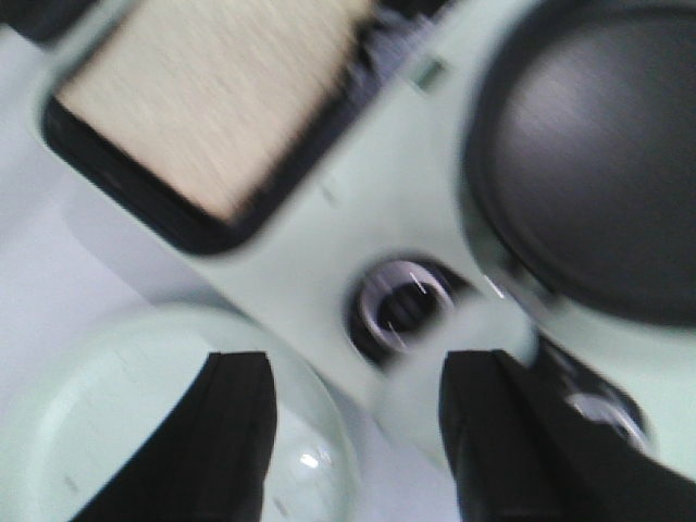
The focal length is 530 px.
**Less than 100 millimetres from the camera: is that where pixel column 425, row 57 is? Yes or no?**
no

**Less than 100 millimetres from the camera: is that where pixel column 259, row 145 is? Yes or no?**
no

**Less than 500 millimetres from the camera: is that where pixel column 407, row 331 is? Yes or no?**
yes

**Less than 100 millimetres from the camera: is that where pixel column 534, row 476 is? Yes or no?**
yes

